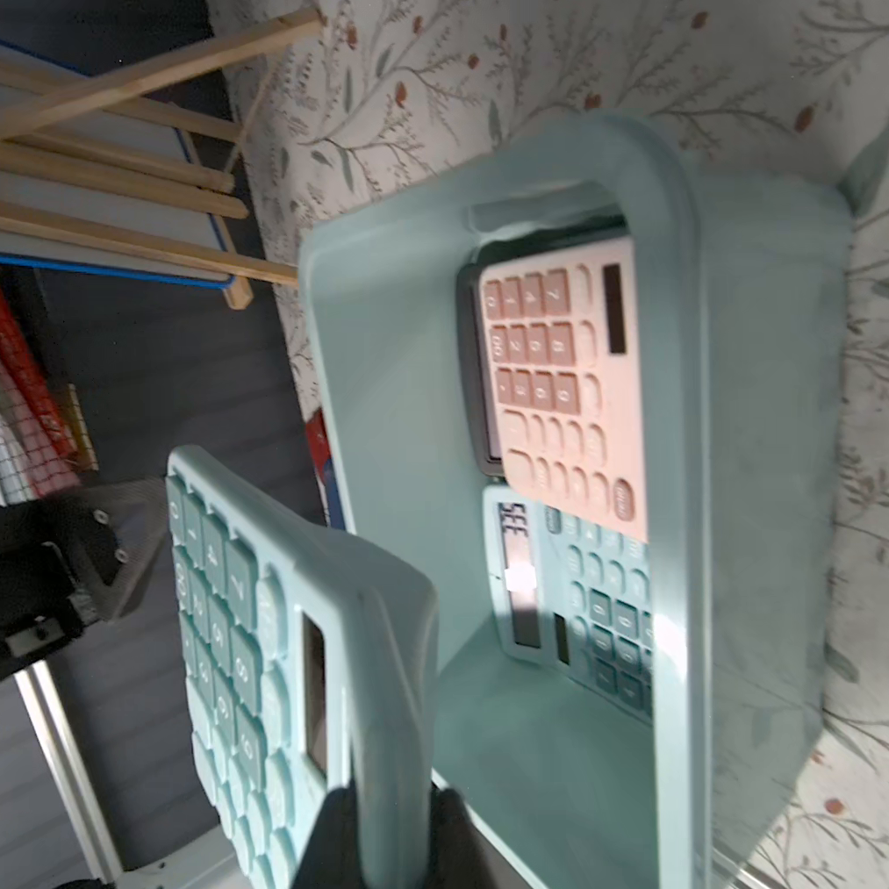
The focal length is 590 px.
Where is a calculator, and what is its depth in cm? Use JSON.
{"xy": [557, 302], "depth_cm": 26.5}
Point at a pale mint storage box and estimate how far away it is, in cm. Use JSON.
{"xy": [610, 803], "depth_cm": 30.1}
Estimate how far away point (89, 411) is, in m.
0.658
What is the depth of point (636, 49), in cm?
27.1
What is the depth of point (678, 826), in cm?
18.4
